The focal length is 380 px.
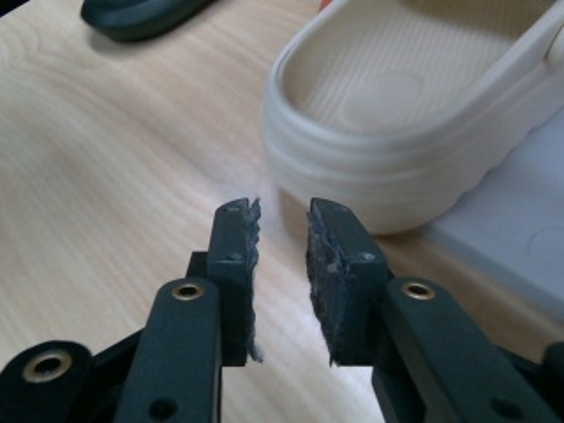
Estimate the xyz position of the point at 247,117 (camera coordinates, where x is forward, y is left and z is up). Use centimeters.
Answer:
(22.1, 2.0, 5.5)

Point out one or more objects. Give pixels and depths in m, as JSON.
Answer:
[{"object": "cream clog", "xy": [415, 106], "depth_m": 0.151}]

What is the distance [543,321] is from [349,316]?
10.7cm

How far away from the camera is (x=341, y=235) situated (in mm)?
86

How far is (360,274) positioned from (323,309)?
1.9 centimetres

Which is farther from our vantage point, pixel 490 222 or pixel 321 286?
pixel 490 222

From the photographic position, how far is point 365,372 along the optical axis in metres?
0.143

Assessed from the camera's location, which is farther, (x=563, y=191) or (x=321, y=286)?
(x=563, y=191)

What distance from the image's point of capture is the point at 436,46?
0.171 m

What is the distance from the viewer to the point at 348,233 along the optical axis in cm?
8.7

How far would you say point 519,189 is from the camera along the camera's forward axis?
167 millimetres

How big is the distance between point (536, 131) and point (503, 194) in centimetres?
4.0

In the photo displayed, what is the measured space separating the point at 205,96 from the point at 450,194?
0.510 ft

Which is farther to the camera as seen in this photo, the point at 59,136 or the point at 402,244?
the point at 59,136

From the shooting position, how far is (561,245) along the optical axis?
0.152 m

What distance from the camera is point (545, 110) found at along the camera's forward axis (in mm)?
166

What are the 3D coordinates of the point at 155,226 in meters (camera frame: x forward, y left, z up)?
(0.188, 0.063, -0.008)

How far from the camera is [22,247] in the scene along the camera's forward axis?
0.190 meters
